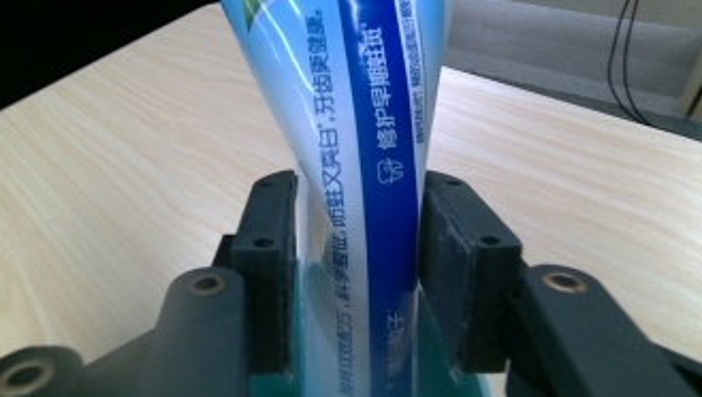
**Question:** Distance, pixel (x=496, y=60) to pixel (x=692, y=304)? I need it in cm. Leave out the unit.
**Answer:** 145.7

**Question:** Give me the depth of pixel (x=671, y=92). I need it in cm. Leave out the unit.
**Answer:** 128.3

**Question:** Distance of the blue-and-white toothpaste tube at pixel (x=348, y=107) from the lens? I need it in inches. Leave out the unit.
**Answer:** 2.9

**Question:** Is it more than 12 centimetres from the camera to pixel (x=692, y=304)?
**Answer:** Yes

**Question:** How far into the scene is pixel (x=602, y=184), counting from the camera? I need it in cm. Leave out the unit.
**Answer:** 28.4

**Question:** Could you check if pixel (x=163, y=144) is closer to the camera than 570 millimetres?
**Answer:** Yes

